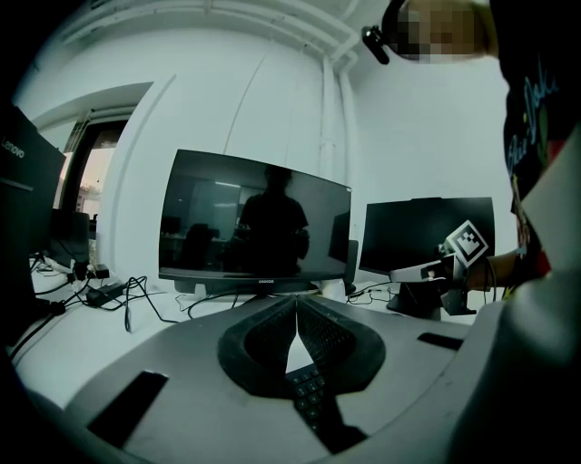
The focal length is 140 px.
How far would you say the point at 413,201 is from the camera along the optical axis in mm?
449

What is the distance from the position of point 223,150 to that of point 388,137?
1.122m

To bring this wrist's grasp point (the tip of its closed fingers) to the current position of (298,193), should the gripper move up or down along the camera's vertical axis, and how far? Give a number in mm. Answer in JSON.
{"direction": "up", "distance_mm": 172}

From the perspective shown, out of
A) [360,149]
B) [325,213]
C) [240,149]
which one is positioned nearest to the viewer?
[325,213]

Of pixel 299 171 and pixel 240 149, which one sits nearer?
pixel 299 171

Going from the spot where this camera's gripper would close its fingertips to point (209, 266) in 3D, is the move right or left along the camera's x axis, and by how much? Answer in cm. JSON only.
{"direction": "left", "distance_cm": 23.2}

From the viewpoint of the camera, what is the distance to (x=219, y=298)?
1.360 feet

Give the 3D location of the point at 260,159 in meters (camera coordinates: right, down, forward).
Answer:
(-0.157, -0.350, 0.617)

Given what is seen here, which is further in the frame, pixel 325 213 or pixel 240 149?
pixel 240 149

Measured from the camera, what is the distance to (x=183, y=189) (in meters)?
0.303

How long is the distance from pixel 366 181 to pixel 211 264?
1108 mm

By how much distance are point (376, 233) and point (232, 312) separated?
648 millimetres

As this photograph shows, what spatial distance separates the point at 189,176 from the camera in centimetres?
30.7

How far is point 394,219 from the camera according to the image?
0.507 meters

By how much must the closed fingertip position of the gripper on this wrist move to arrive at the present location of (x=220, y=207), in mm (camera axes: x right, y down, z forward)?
(-203, -116, 233)

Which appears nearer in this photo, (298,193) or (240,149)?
(298,193)

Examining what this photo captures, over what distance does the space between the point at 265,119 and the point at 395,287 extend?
1.184m

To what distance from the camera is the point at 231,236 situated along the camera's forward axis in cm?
35.5

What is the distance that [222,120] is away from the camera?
1.746 ft

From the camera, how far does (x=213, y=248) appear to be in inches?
13.24

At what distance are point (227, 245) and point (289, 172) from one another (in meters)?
0.288

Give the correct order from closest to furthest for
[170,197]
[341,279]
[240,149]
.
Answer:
1. [170,197]
2. [341,279]
3. [240,149]

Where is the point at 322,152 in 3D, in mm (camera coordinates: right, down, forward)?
(173, -442, 707)

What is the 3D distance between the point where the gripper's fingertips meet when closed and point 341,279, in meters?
0.469

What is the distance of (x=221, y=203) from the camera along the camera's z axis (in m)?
0.345

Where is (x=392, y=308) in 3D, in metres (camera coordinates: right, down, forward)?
(0.381, 0.298, 0.408)

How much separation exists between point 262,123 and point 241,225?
618 mm
